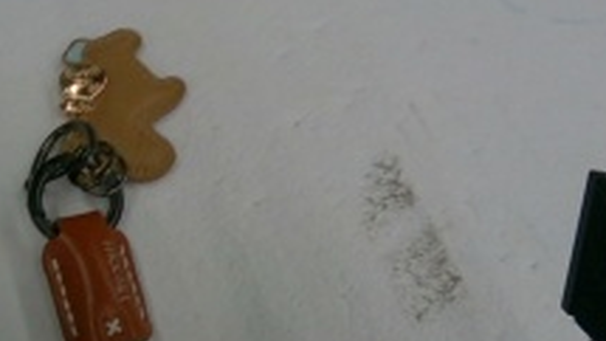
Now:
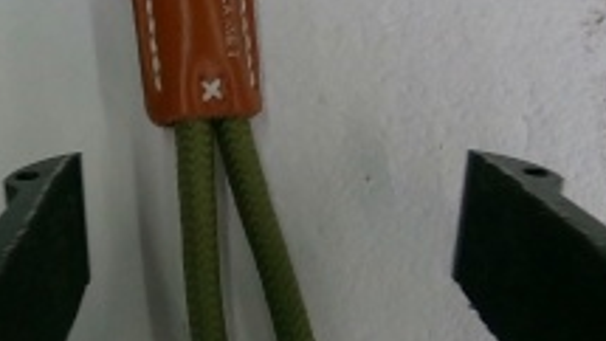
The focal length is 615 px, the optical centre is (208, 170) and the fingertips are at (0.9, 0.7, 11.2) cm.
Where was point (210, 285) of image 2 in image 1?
out of view
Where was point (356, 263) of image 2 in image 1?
out of view
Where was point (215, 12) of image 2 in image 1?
[106, 272]
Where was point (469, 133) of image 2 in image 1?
[307, 316]
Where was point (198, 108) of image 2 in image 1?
out of view
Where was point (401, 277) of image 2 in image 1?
out of view
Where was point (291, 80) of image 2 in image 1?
[172, 307]
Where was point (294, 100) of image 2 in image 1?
[177, 321]
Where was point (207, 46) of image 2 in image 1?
[104, 296]
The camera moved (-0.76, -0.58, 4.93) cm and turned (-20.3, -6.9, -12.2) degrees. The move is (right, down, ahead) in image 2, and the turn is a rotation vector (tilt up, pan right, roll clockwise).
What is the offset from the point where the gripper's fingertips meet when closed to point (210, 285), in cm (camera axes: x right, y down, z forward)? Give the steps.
Same point in image 1: out of view, so can't triangulate
Depth ~ 11.9 cm
Right of the camera = (x - centre x) * depth / focal length = (210 - 208) * 11.9 / 615 = 0.0 cm
Down from the camera = (y - centre y) * depth / focal length = (285 - 170) * 11.9 / 615 = 2.2 cm
Offset = (right, down, depth) - fingertips = (0.0, 2.2, 11.9) - (0.9, 0.7, 11.2) = (-0.9, 1.5, 0.7) cm
Between the fingers? maybe
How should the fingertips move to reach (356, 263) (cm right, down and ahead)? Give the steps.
Same point in image 1: out of view, so can't triangulate
Depth ~ 12.4 cm
Right of the camera = (x - centre x) * depth / focal length = (356 - 208) * 12.4 / 615 = 3.0 cm
Down from the camera = (y - centre y) * depth / focal length = (263 - 170) * 12.4 / 615 = 1.9 cm
Offset = (right, down, depth) - fingertips = (3.0, 1.9, 12.4) - (0.9, 0.7, 11.2) = (2.1, 1.2, 1.2) cm
Between the fingers? maybe
